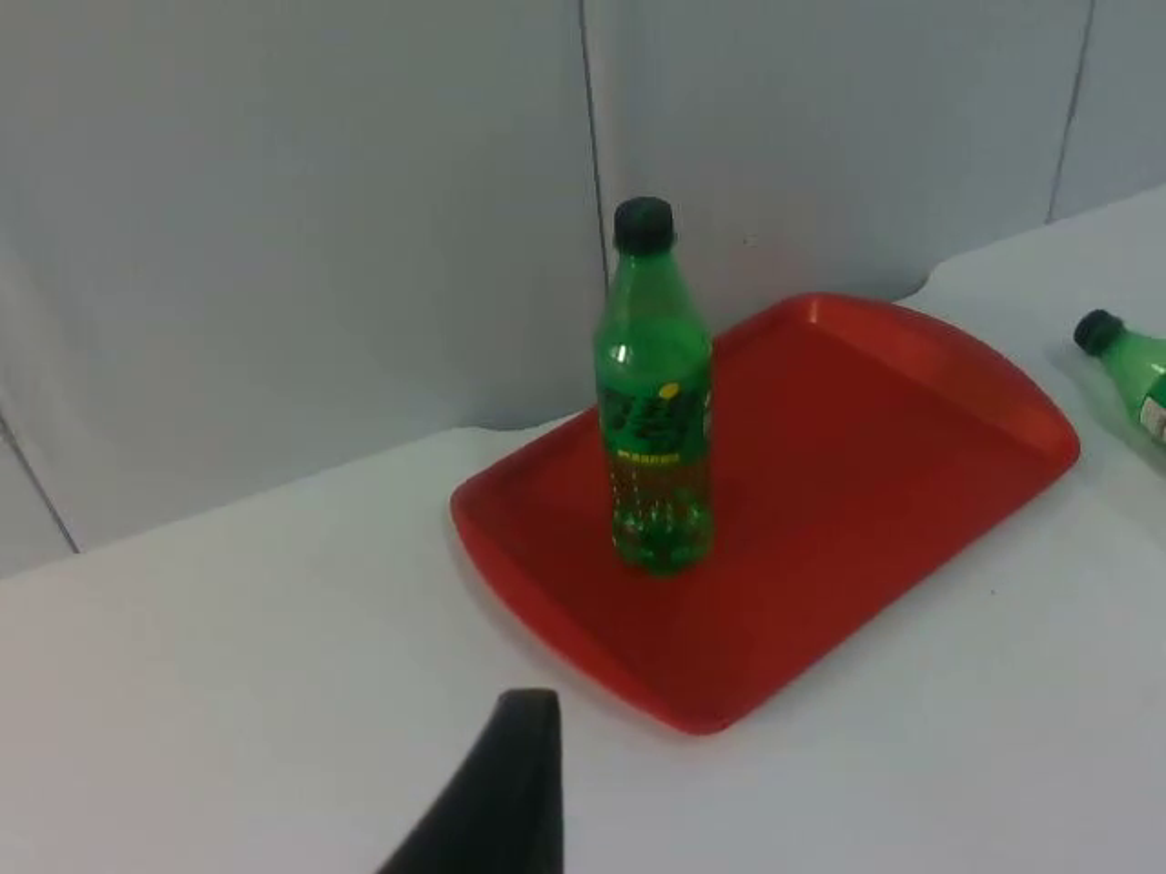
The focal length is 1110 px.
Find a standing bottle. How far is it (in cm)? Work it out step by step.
Pixel: (654, 439)
Endpoints: (597, 388), (711, 383)
Size in the image = sqrt((711 - 597)^2 + (388 - 383)^2) = 114 px
Physical size ≈ 6.2 cm
Distance from the camera = focal length * physical size / size in the image = 1110 * 6.2 / 114 = 60.4 cm
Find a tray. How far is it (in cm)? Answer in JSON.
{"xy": [875, 457], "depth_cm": 75.5}
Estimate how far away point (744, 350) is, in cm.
85.6
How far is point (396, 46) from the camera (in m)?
0.635
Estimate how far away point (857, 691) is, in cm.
61.9
